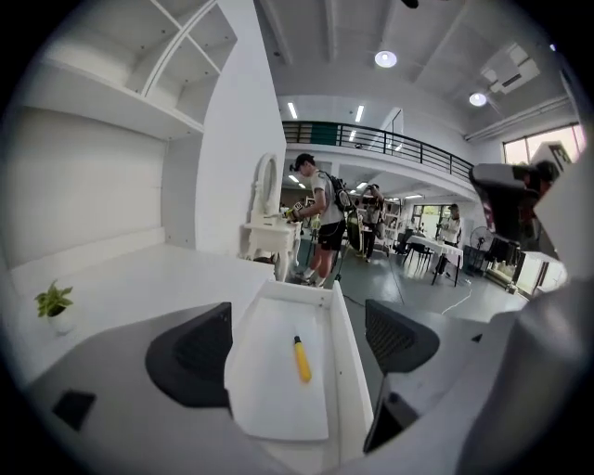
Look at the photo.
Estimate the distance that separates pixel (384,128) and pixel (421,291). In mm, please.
6071 mm or so.

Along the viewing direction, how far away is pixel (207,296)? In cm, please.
Its depth is about 29.6 cm.

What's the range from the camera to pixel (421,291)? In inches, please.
73.6 in, roughly.

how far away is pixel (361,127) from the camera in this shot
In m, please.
It's about 3.509 m away.

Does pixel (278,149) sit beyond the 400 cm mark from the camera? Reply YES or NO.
NO.

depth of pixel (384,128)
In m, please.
Roughly 4.378 m from the viewpoint.

